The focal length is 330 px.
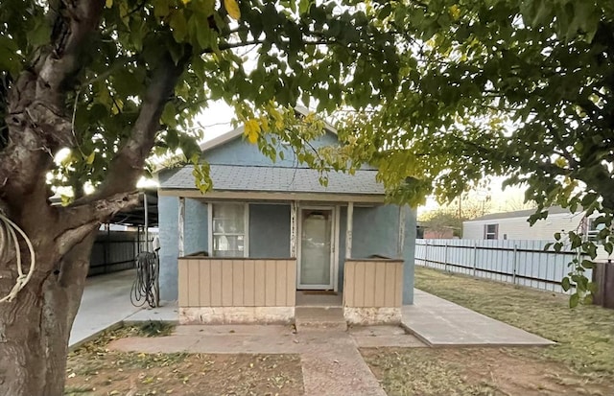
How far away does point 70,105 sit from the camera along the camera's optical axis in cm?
171

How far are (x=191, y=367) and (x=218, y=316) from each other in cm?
200

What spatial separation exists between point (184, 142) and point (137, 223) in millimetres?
14342

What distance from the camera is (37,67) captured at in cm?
132

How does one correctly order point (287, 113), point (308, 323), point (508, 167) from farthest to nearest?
point (308, 323) > point (287, 113) > point (508, 167)

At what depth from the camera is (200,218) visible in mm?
8070

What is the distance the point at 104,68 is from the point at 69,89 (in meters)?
0.30

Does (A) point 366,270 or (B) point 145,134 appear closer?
(B) point 145,134

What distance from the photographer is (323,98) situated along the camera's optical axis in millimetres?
1948

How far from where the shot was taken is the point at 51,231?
1329 millimetres

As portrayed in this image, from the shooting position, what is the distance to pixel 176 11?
1.31 meters

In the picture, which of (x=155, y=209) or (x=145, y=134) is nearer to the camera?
(x=145, y=134)

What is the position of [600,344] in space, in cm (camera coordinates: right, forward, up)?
(486, 550, -243)

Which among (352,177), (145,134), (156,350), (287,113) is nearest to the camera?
(145,134)

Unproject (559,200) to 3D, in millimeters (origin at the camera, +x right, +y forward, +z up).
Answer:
(1775, 2332, -20)

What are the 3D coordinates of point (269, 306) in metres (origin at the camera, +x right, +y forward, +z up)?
(-0.74, 6.50, -2.12)

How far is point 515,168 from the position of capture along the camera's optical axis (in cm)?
227

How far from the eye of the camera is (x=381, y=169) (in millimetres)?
2783

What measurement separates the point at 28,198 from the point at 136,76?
72cm

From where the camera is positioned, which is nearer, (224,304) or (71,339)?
(71,339)

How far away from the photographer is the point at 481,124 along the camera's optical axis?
145 inches

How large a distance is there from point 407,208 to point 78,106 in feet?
24.2

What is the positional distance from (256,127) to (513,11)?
161cm
